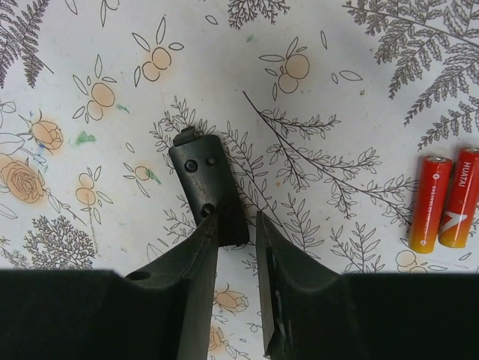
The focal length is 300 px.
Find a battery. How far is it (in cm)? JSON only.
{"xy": [436, 168], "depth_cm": 11.7}
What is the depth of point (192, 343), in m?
0.075
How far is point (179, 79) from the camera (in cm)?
13.4
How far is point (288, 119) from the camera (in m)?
0.131
